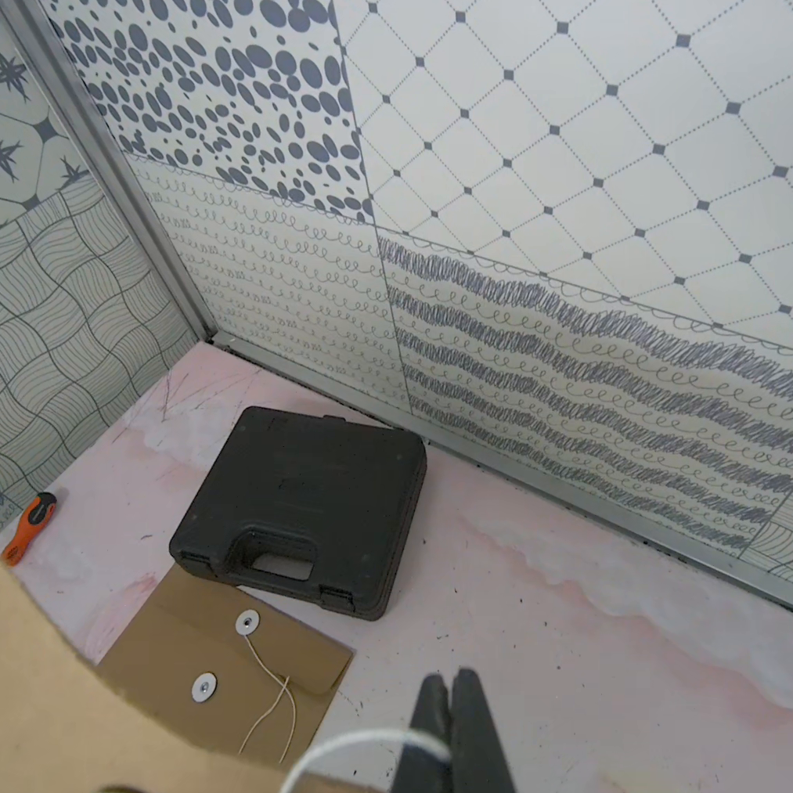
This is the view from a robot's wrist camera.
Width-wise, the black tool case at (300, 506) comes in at 0.236m.
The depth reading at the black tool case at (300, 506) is 0.555m.
